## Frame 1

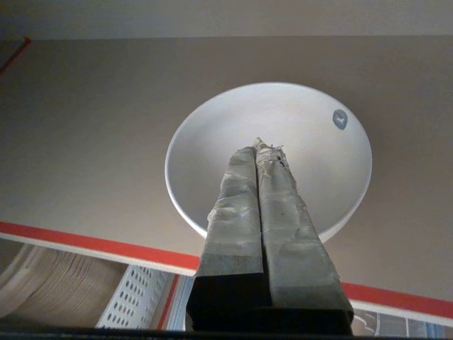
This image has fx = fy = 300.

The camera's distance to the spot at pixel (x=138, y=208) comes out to 0.241 meters.
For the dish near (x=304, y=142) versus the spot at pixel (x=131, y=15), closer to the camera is the dish near (x=304, y=142).
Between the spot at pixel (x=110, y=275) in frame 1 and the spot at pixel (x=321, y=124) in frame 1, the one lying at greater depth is the spot at pixel (x=110, y=275) in frame 1.
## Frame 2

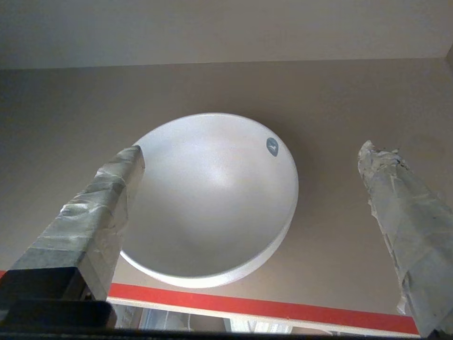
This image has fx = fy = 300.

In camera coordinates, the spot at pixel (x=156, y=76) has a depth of 0.355 meters.
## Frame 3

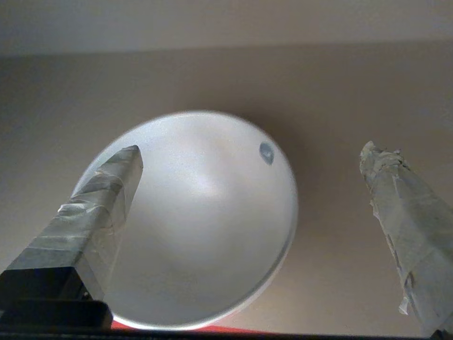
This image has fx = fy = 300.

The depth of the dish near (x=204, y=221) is 0.204 meters.
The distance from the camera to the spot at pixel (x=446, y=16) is 0.253 meters.
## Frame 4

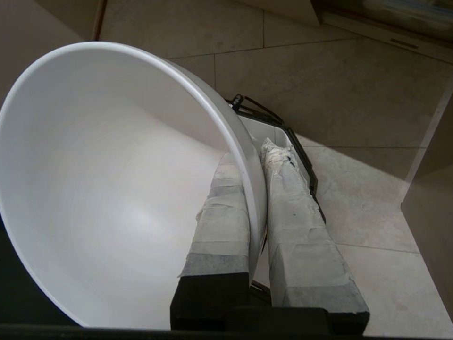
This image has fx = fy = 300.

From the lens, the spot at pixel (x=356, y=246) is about 1.012 meters away.
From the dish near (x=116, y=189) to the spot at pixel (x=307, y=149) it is 0.895 meters.
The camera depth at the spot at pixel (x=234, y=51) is 1.078 meters.
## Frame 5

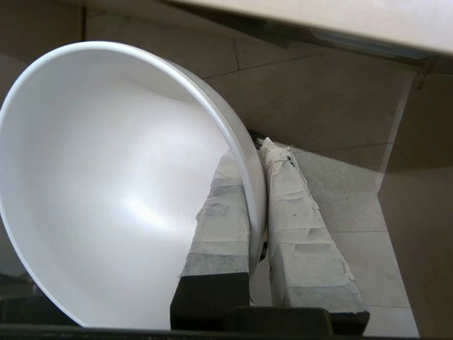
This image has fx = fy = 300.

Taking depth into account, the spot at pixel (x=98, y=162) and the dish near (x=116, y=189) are 0.018 meters apart.
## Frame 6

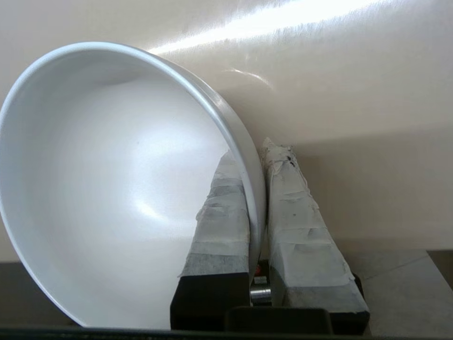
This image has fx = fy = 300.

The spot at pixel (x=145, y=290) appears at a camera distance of 0.165 meters.
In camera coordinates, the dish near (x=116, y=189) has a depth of 0.179 meters.
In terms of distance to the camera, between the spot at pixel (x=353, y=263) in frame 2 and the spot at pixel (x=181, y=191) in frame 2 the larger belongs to the spot at pixel (x=181, y=191) in frame 2.
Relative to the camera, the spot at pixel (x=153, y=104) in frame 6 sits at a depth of 0.159 meters.
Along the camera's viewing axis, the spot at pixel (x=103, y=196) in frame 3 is 0.097 meters out.
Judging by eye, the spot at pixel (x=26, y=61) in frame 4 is 1.087 meters from the camera.
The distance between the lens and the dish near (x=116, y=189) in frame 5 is 0.175 meters.
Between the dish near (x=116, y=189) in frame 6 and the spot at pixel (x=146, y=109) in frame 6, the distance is 0.052 meters.
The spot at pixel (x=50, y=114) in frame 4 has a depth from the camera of 0.135 meters.
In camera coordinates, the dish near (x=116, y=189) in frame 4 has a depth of 0.167 meters.
